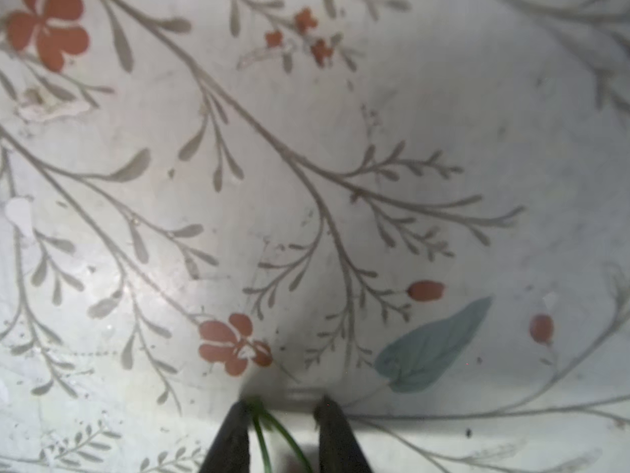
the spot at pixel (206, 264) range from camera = 7.9 cm.
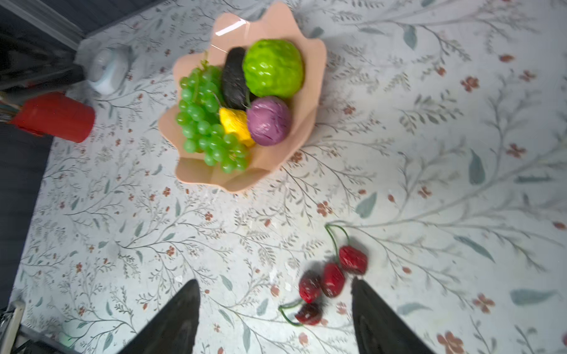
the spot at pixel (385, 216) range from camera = 24.2 cm.
